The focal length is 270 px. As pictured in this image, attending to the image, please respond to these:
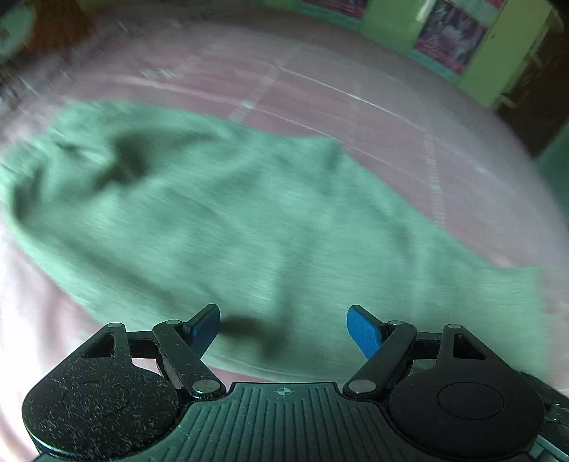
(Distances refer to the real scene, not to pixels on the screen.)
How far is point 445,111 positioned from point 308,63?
427mm

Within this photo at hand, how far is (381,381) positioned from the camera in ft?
0.206

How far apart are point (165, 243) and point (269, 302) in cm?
9.2

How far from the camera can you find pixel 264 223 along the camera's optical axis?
223 millimetres

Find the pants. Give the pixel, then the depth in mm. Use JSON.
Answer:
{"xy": [231, 220], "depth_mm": 219}

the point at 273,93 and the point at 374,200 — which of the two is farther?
the point at 273,93

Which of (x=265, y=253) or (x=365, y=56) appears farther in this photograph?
(x=365, y=56)

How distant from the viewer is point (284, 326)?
18.5 cm

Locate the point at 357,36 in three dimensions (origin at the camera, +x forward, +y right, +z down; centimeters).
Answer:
(93.1, 34.6, -98.1)

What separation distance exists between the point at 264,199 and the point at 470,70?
6.706 feet

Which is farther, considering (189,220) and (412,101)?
(412,101)

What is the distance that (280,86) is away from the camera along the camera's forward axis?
40.0cm

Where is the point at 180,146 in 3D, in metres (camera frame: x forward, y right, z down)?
(0.249, -0.108, -0.101)

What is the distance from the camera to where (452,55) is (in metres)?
1.190

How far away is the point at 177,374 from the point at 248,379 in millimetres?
111

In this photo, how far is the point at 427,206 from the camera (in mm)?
323

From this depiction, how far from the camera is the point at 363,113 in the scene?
415 millimetres

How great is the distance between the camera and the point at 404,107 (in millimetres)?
495
